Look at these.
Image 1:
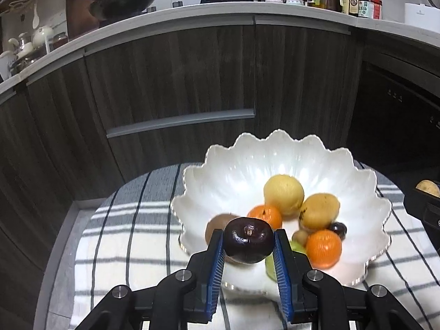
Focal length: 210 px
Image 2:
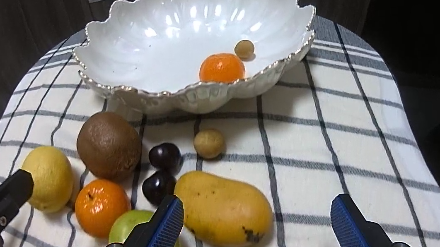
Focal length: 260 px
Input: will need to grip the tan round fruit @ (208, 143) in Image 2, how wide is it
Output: 2.7 cm wide.
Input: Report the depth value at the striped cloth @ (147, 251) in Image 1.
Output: Somewhere near 27.0 cm.
